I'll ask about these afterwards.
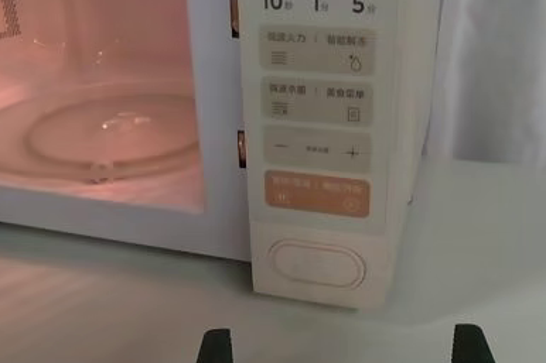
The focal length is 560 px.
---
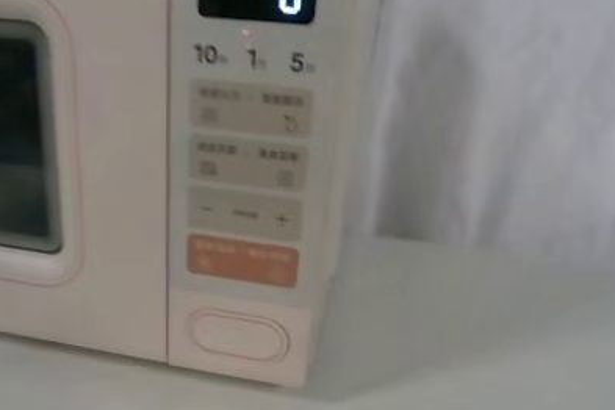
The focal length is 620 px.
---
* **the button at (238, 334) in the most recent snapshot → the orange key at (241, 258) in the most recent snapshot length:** 46 millimeters
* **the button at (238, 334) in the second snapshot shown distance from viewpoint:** 340 millimeters
